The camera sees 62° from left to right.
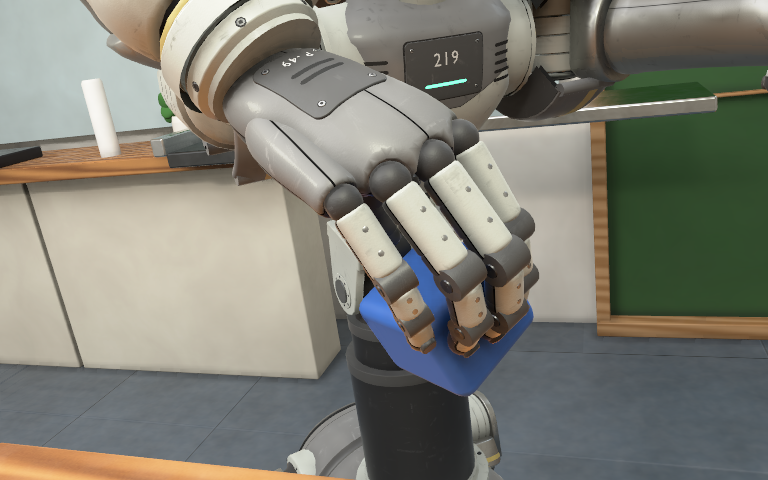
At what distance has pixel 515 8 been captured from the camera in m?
0.65

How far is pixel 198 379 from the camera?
8.314 feet

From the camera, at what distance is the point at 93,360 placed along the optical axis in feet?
8.97

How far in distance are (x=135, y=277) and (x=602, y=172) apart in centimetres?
181.8

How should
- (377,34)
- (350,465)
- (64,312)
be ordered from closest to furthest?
(377,34) → (350,465) → (64,312)

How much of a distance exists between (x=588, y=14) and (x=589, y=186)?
1.81 m

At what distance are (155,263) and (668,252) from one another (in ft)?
6.34

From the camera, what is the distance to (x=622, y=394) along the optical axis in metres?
2.05

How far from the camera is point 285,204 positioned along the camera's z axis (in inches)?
86.22

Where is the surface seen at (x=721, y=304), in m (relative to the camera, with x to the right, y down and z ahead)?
(1.239, 0.237, 2.325)

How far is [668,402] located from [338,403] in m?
1.08

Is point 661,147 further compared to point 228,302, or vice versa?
point 228,302

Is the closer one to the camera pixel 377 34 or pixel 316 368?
pixel 377 34

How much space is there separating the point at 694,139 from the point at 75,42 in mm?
2529

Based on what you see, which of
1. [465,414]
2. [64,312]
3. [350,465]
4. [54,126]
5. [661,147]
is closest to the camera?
[465,414]

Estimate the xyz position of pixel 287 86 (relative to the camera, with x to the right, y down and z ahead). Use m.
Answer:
(-0.034, -0.054, 0.223)

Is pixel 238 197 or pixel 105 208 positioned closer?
pixel 238 197

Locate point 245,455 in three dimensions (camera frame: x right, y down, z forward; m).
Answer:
(-0.440, 0.685, 2.012)

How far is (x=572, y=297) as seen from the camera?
99.64 inches

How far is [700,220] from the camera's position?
224.9 cm

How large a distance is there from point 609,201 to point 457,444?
169.0cm

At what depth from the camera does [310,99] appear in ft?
0.71

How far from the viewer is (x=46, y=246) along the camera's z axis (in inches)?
102.17
